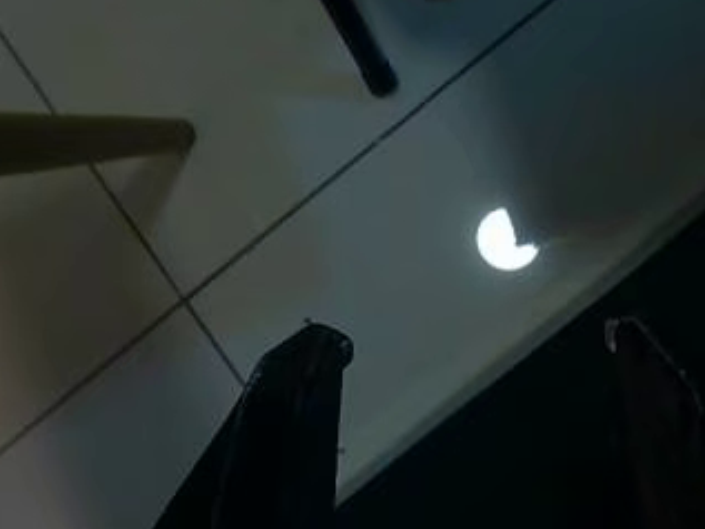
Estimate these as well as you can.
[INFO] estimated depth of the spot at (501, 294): 71 cm.
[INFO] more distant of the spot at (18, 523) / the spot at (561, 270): The spot at (18, 523).
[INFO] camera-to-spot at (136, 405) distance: 78 cm.
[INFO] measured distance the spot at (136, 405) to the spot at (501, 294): 33 cm.
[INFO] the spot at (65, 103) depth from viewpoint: 80 cm.
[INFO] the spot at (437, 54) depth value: 73 cm.
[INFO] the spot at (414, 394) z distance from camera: 72 cm.
